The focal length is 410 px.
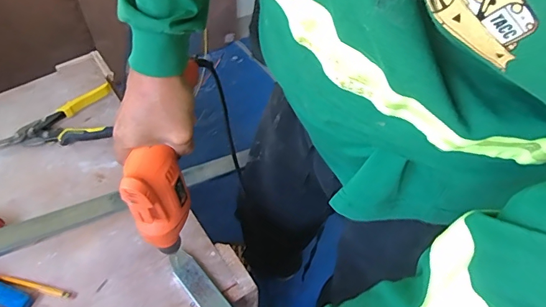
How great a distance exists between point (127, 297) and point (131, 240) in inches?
3.63

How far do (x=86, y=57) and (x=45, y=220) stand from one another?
0.470 meters

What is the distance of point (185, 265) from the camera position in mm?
622

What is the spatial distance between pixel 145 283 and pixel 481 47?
0.563 m

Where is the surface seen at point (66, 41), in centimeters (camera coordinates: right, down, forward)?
(-75.9, -41.2, 145.2)

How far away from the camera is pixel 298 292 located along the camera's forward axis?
1165mm

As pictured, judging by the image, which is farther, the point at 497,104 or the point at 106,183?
the point at 106,183

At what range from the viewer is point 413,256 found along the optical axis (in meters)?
0.458

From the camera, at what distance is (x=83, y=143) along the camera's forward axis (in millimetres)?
768

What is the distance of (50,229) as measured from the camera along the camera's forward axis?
1.860 feet

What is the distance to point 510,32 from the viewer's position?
0.165 m

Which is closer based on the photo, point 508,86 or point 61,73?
point 508,86

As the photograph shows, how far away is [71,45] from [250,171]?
1073mm

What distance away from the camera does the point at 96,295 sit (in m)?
0.595

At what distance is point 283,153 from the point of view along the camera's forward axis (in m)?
0.675

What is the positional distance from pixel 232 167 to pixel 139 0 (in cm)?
43.3

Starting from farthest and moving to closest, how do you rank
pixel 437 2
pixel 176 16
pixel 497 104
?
pixel 176 16, pixel 497 104, pixel 437 2

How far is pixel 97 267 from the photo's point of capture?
2.021 ft

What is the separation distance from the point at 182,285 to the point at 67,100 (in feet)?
1.504

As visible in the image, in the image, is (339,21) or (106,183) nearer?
(339,21)

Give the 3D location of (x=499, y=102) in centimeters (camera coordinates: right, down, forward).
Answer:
(12.9, -3.0, 24.5)

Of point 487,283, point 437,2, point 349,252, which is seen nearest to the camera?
point 437,2

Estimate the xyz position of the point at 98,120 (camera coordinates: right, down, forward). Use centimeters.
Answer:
(-35.4, -6.7, 80.9)
